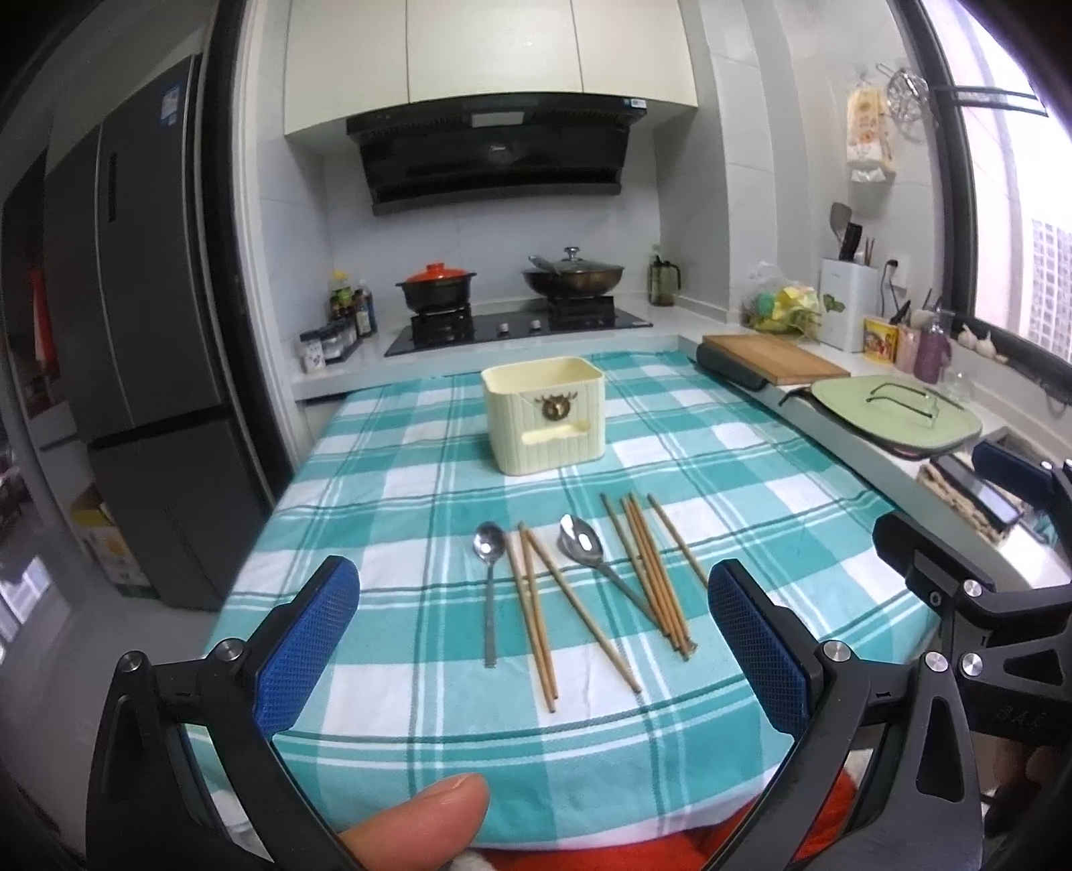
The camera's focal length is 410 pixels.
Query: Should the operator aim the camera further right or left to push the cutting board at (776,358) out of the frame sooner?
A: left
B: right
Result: A: left
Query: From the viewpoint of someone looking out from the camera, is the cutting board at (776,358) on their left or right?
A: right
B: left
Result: A: right
